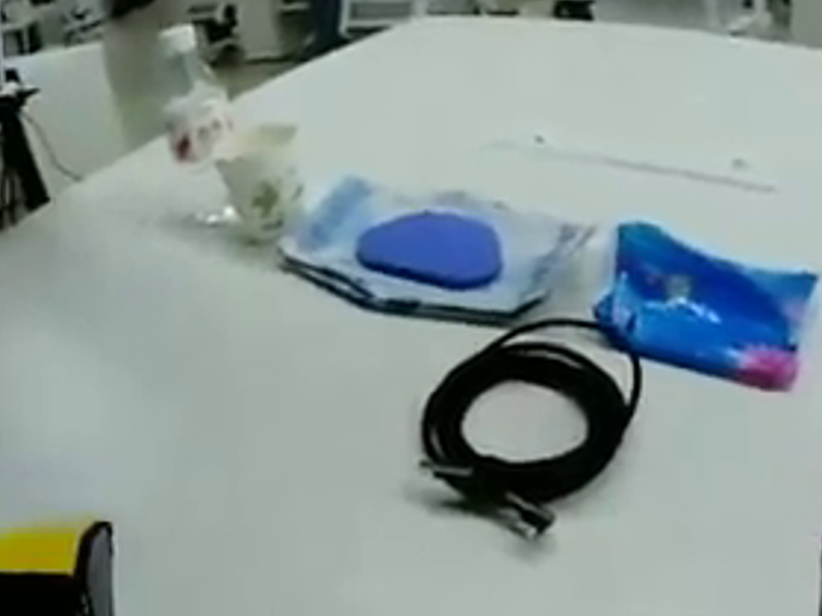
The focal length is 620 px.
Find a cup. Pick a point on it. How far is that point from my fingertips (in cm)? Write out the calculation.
Where the fingertips would meet: at (510, 514), depth ≈ 12.8 cm
Cup: at (260, 178), depth ≈ 45.9 cm
Forward = object depth - fingertip depth = 45.9 - 12.8 = 33.1 cm
Right of the fingertips ≈ -16.4 cm
Down from the fingertips ≈ -11.9 cm
Total distance = sqrt(forward^2 + right^2 + down^2) = sqrt(33.1^2 + (-16.4)^2 + (-11.9)^2) = 38.8 cm
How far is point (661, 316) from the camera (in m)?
0.36
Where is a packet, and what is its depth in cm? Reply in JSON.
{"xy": [708, 308], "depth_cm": 35.4}
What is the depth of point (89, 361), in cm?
38.3
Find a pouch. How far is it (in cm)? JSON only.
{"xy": [431, 252], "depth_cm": 43.8}
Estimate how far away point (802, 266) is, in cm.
40.2
